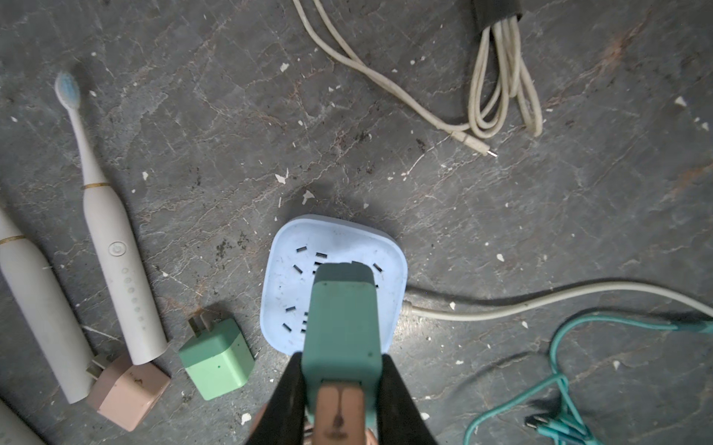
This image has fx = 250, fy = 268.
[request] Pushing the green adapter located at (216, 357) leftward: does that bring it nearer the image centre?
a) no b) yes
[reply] a)
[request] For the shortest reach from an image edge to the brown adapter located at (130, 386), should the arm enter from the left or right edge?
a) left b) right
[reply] a)
